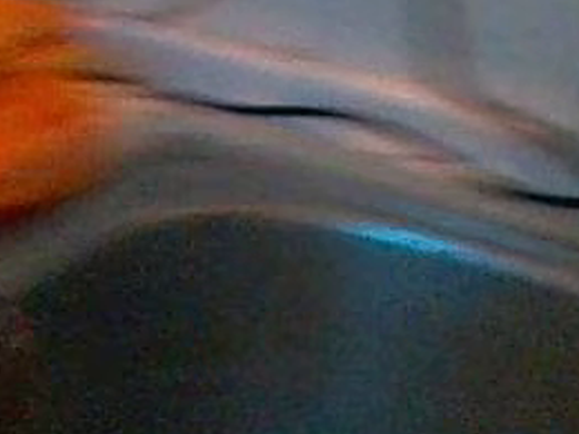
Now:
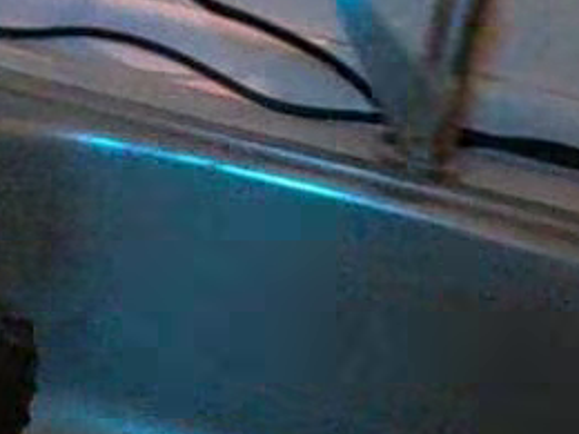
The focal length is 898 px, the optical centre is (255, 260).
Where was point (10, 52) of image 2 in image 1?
[246, 128]
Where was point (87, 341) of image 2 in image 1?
[315, 415]
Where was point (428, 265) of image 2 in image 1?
out of view
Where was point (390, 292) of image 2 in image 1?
out of view
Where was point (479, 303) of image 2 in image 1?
out of view
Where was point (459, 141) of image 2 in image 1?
out of view
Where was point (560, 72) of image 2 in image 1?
out of view
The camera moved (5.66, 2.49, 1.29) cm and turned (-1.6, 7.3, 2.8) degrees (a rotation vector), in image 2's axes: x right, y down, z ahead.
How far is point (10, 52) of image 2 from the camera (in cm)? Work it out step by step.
Match in image 1: (246, 128)
Lens distortion: small
Corrected for the turn = (246, 128) rotated by (1.6, -7.3, -2.8) degrees = (123, 104)
Shift in x = 123 - 10 = 113 px
Pixels from centre = 123 - 255 = -132 px
Depth = (focal length * move right - pixels from centre * move ahead) / shift = (898 * 5.66 - (-132) * 1.29) / 113 = (5082.68 - (-170.28)) / 113 = 5252.96 / 113 = 46.5 cm
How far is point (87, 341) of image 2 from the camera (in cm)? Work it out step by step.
Match in image 1: (315, 415)
Lens distortion: small
Corrected for the turn = (315, 415) rotated by (1.6, -7.3, -2.8) degrees = (207, 389)
Shift in x = 207 - 87 = 120 px
Pixels from centre = 207 - 255 = -48 px
Depth = (focal length * move right - pixels from centre * move ahead) / shift = (898 * 5.66 - (-48) * 1.29) / 120 = (5082.68 - (-61.92)) / 120 = 5144.6 / 120 = 42.9 cm
